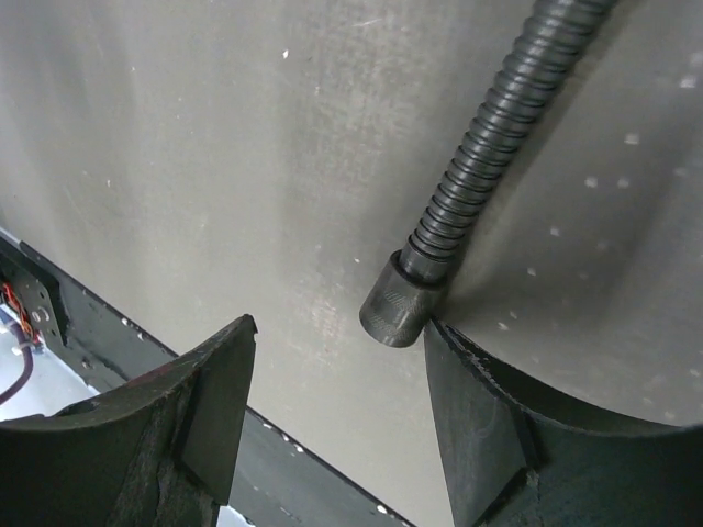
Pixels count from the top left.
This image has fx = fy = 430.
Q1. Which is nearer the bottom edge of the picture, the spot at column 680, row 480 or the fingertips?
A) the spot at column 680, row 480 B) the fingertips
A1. A

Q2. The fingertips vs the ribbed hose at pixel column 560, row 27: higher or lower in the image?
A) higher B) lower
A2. B

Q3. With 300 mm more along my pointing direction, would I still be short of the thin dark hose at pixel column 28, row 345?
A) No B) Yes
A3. A

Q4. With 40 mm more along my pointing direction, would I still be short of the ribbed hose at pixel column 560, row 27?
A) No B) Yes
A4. A

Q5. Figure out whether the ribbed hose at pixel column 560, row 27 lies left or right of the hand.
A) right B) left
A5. A

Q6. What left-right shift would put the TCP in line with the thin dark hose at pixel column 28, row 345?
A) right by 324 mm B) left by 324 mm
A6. B

